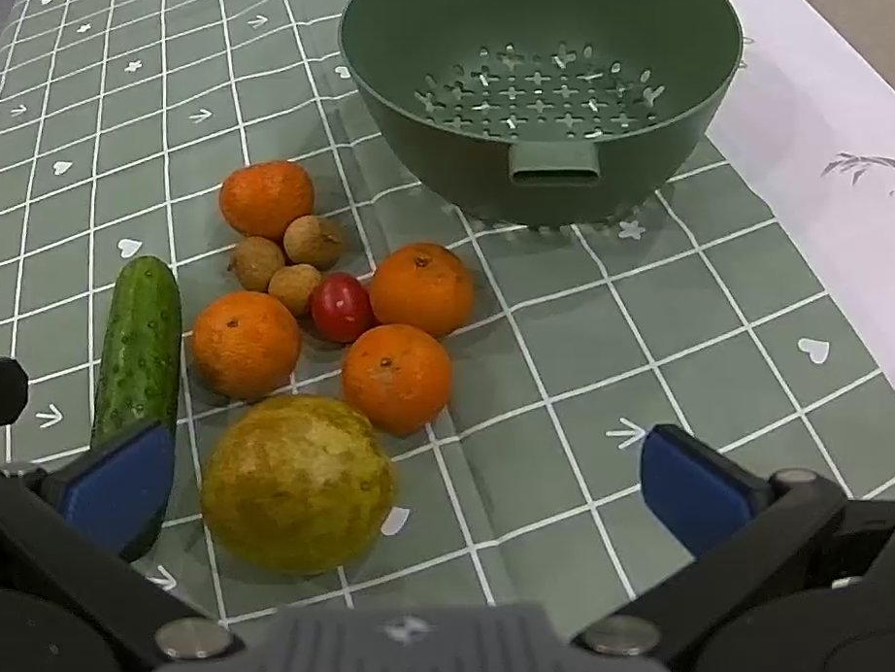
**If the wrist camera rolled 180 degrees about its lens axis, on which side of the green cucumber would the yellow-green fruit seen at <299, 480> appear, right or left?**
Left.

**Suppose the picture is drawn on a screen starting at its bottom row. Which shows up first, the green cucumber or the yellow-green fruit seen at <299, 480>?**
The yellow-green fruit.

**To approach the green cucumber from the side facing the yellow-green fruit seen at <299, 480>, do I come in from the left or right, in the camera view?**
Right.

